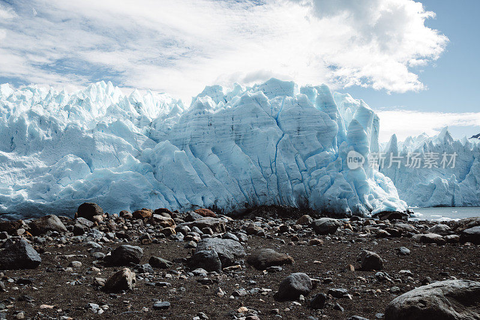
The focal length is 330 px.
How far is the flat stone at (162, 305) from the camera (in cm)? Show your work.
Edge pixels: (152, 305), (170, 305)
Real size ≈ 19.0 cm
Size in pixels = 170 - 152 = 18 px
Depth = focal length · real size / size in pixels = 330 · 19.0 / 18 = 348.3 cm
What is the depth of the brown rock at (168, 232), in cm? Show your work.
Edge pixels: (160, 232), (174, 228)
Real size ≈ 34.9 cm
Size in pixels = √((174 - 160)² + (232 - 228)²) = 15 px
Depth = focal length · real size / size in pixels = 330 · 34.9 / 15 = 767.8 cm
